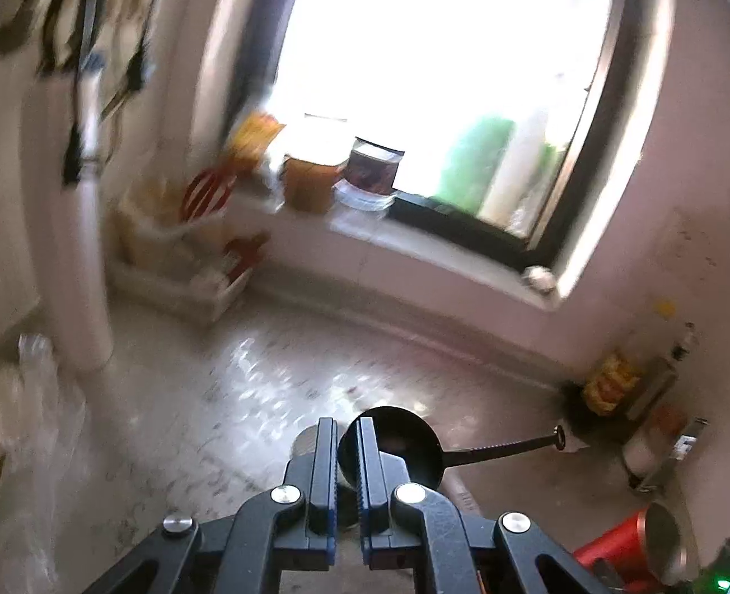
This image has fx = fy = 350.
- How do the white pipe near (x=79, y=267) and pixel (x=105, y=312) compare, which is closer to the camera?
- It's the white pipe near (x=79, y=267).
- Now find how far the white pipe near (x=79, y=267) is from pixel (x=105, y=312). I need it in centimetres.
- About 8 cm.
- What's the camera's distance to pixel (x=162, y=172), in centimetres?
- It's roughly 44 cm from the lens.
- Can you tell how far the black long-handled spoon near (x=398, y=445) is from the camera, in centimetres?
- It's roughly 13 cm from the lens.
- i need the depth for pixel (x=252, y=227)
I need it in centimetres.
- Depth: 49 cm.
- Need the closer of pixel (x=467, y=490) and pixel (x=162, y=510) to the camera.
- Should be pixel (x=162, y=510).
- what is distance of pixel (x=254, y=198) to the camera
I need it in centimetres.
- Looks like 49 cm.
